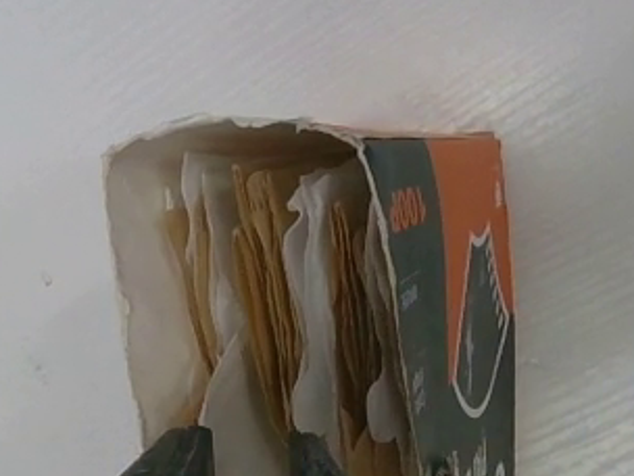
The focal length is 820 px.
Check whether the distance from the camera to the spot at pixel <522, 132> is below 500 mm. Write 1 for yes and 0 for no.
1
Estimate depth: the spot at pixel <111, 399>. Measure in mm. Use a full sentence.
The camera sees the spot at pixel <111, 399> at a depth of 302 mm.
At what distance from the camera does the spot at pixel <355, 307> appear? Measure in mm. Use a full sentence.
From where the picture was taken, the spot at pixel <355, 307> is about 154 mm away.
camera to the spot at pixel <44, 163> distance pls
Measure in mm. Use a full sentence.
Relative to the camera, the spot at pixel <44, 163> sits at a depth of 300 mm.
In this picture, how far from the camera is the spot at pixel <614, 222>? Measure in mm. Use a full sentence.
From the lens, the spot at pixel <614, 222> is about 265 mm away.
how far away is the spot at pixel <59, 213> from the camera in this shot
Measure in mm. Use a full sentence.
The camera sees the spot at pixel <59, 213> at a depth of 301 mm.
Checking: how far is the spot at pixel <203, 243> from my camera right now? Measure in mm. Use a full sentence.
Looking through the camera, the spot at pixel <203, 243> is about 155 mm away.
